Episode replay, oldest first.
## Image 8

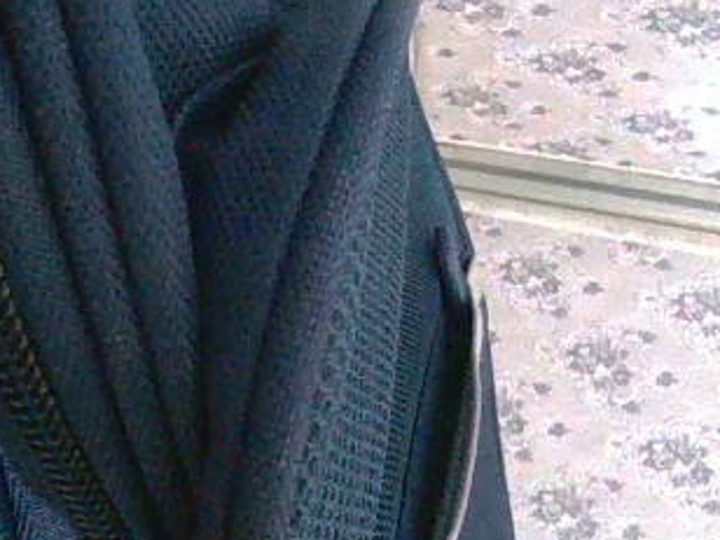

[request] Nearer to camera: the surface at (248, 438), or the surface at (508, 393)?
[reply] It's the surface at (248, 438).
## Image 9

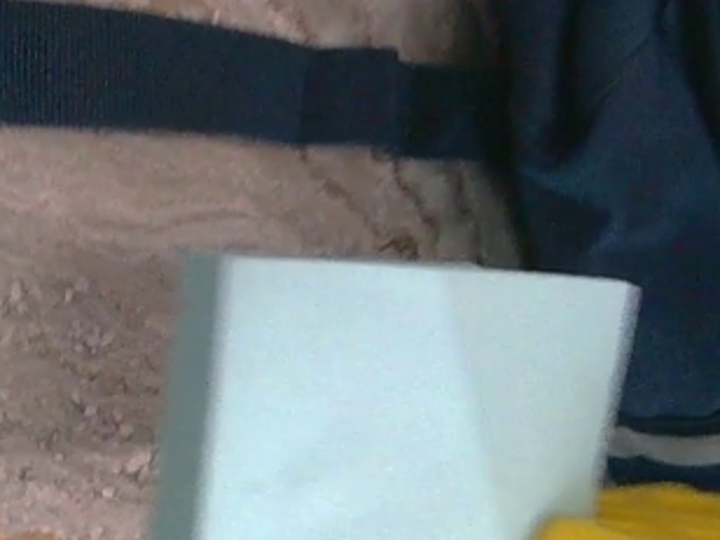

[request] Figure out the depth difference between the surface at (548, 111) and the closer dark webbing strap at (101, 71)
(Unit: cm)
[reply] by 3.2 centimetres
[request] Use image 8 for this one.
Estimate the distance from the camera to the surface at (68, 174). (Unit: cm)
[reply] It's about 7.5 centimetres away.
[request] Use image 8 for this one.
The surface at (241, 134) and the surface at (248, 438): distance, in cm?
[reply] About 3.1 centimetres.
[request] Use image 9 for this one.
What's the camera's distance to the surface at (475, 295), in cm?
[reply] That's 15.0 centimetres.
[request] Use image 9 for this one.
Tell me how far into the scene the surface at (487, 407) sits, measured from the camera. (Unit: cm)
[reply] Maybe 15.6 centimetres.
